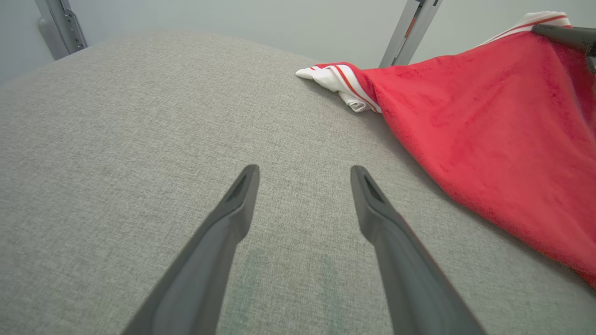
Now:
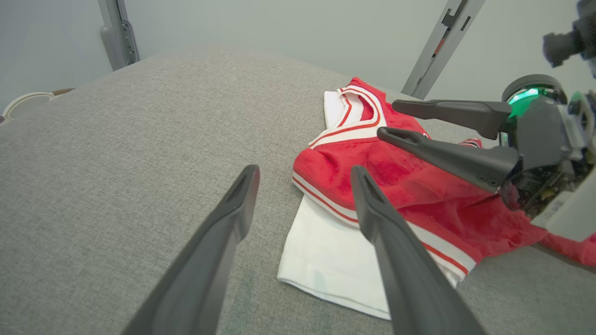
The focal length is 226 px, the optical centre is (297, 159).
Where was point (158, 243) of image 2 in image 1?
[66, 290]
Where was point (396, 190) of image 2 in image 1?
hidden
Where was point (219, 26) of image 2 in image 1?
[174, 11]
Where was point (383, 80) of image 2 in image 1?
[356, 62]
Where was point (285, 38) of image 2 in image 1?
[249, 21]
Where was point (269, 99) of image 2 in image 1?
[219, 91]
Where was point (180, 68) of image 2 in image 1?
[114, 59]
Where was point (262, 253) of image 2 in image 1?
hidden
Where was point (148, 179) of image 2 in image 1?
[56, 205]
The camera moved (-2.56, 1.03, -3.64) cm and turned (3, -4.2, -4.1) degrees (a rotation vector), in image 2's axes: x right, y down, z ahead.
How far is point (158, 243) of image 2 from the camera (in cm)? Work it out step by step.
In image 1: (66, 290)
Lens distortion: too large to triangulate
Estimated depth ≈ 15.7 cm
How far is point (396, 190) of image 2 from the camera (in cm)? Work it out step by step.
In image 1: hidden, so can't triangulate
Estimated depth ≈ 18.2 cm
